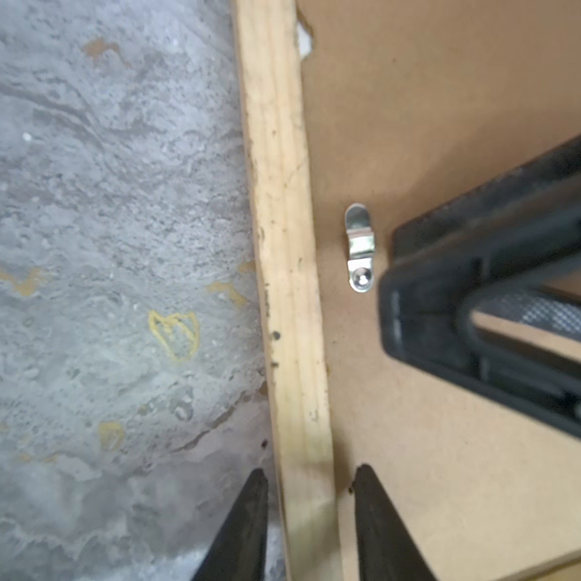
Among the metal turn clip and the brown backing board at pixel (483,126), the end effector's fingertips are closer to the metal turn clip.
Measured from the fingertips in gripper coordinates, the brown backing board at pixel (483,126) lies 57 mm right, 87 mm up and 55 mm forward.
